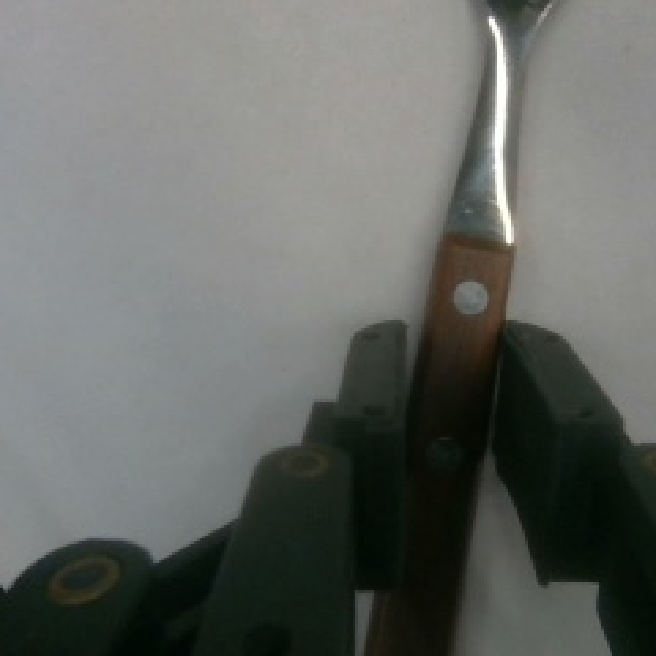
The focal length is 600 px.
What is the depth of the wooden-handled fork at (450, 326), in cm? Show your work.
Physical size ≈ 1.1 cm
Endpoints: (425, 322), (498, 334)
Apparent size = √((498 - 425)² + (334 - 322)²) = 74 px
Depth = focal length × physical size / apparent size = 600 × 1.1 / 74 = 8.9 cm
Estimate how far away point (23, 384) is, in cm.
11.3
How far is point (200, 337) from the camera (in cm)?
11.2
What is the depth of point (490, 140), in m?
0.110
